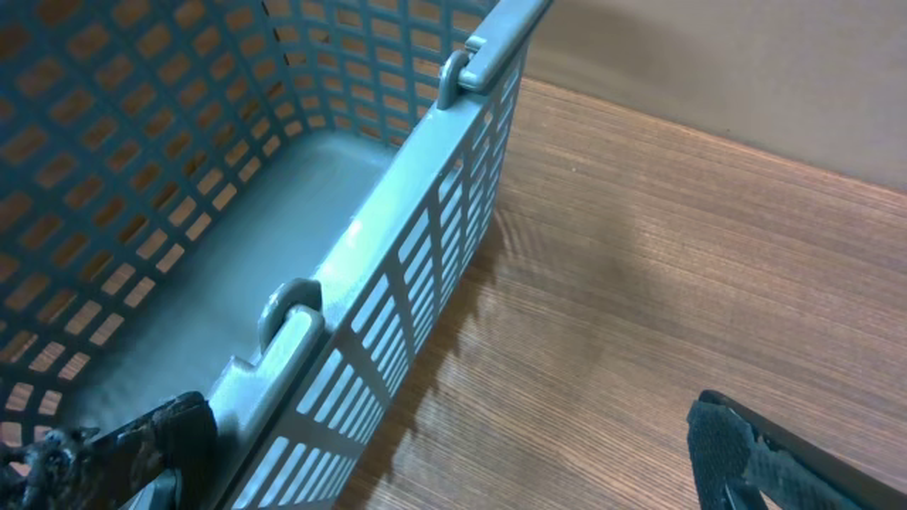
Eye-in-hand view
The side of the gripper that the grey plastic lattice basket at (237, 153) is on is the left.
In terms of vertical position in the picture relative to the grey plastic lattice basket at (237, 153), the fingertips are further down.
